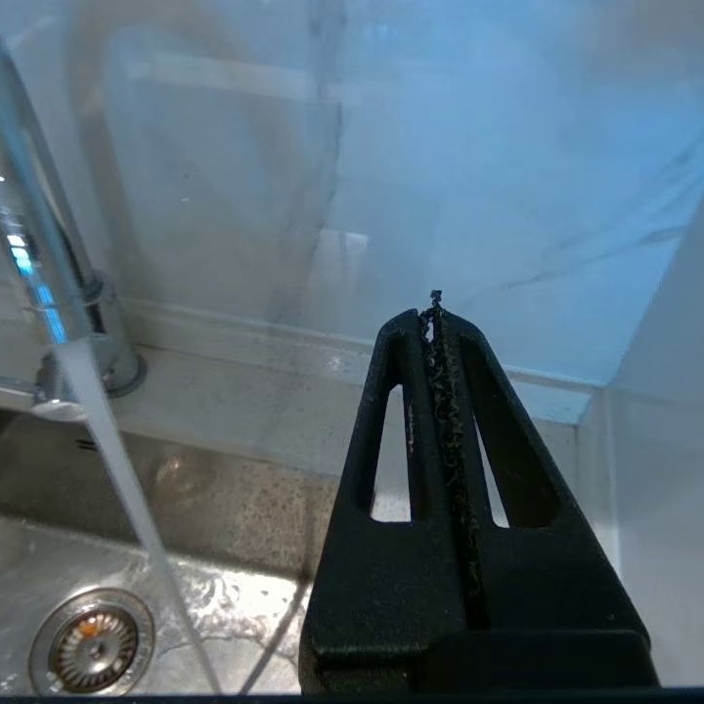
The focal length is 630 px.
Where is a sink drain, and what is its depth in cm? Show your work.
Position in the image: (95, 638)
Opposite edges: (33, 642), (151, 640)
Span in pixels = √((151 - 33)² + (642 - 640)²) = 118 px
Physical span ≈ 11.1 cm
Distance = focal length × physical span / span in pixels = 630 × 11.1 / 118 = 59.3 cm
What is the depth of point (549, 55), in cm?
33.3
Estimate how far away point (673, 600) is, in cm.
35.8
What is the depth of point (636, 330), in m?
0.452
